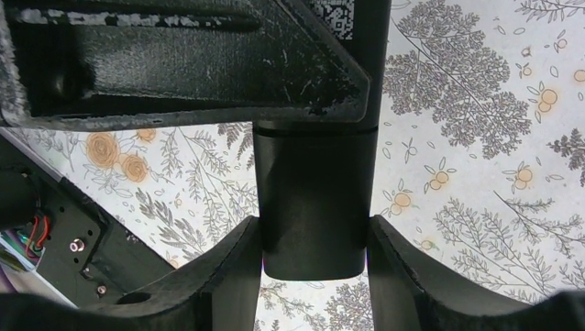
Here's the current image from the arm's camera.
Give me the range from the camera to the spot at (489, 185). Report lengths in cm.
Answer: ~30.1 centimetres
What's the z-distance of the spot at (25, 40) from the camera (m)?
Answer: ~0.082 metres
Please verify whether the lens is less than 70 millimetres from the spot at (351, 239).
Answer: Nope
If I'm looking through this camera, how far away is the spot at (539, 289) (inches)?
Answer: ~11.9 inches
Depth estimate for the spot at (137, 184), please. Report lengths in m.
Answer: ~0.402 metres
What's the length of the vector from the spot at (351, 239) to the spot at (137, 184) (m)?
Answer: ~0.319 metres
